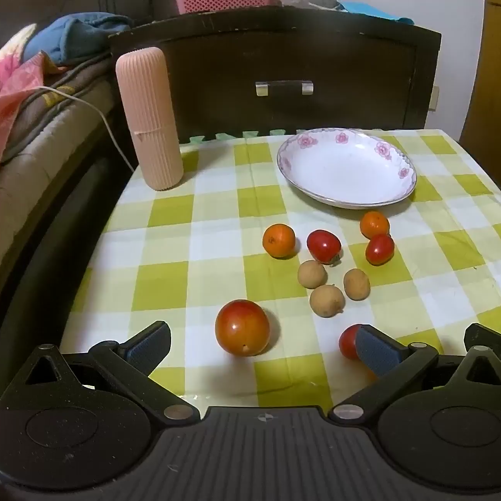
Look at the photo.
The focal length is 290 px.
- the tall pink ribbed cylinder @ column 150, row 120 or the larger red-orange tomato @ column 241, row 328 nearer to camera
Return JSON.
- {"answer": "larger red-orange tomato"}
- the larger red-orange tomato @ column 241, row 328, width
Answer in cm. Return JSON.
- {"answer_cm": 4.2}
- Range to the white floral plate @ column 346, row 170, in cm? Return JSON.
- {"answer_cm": 37.7}
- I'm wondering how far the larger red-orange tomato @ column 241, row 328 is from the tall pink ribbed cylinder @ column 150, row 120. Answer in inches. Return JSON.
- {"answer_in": 10.0}
